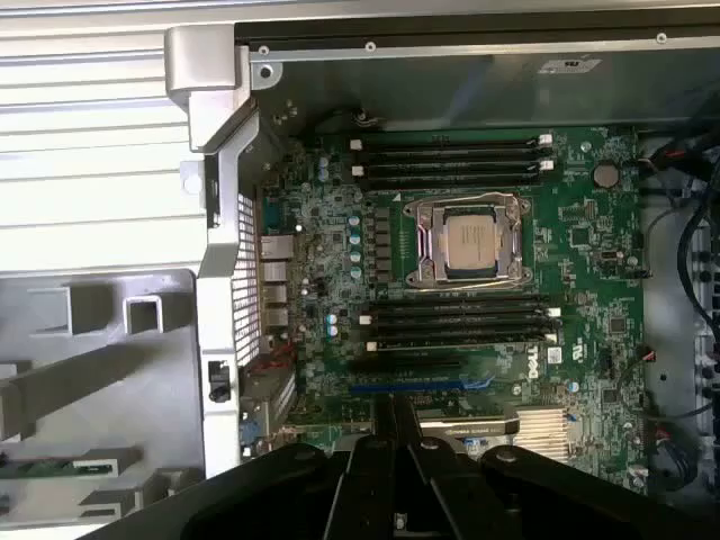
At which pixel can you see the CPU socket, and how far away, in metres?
(471, 241), 0.351 metres

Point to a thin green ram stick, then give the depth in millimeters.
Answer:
[68,464], 364 millimeters

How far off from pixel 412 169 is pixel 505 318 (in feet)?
0.464

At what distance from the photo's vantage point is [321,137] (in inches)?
14.04

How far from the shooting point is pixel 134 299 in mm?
336

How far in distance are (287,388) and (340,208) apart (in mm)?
146

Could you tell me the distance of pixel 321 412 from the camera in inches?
12.18

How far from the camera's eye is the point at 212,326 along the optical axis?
0.681ft

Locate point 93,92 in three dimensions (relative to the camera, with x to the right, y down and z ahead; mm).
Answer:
(-228, -157, 377)

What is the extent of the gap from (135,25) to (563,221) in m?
0.395

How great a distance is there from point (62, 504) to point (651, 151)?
576mm

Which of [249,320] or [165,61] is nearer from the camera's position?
[165,61]

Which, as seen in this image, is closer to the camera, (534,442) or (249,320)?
(249,320)

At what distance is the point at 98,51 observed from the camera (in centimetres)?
37.6

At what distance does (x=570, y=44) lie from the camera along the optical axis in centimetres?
22.8

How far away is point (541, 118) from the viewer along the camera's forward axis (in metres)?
0.339

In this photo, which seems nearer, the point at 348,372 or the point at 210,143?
the point at 210,143

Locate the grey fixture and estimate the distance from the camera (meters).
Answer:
[102,384], 0.344 meters

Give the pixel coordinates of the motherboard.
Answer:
(585,225)

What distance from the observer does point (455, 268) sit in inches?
13.85

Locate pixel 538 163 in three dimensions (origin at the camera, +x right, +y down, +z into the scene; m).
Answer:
(0.140, -0.087, 0.345)
